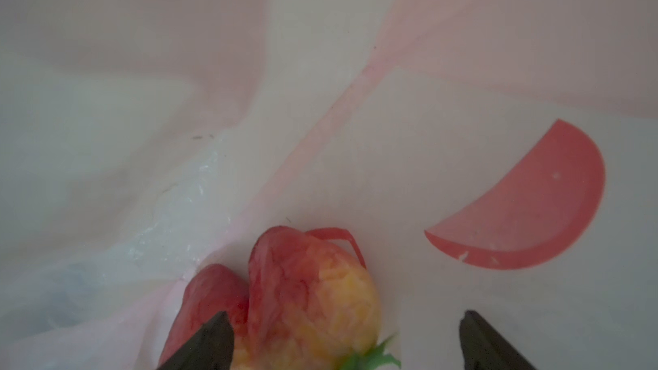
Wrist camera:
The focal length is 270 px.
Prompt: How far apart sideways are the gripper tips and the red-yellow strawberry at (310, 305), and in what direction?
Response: 11mm left

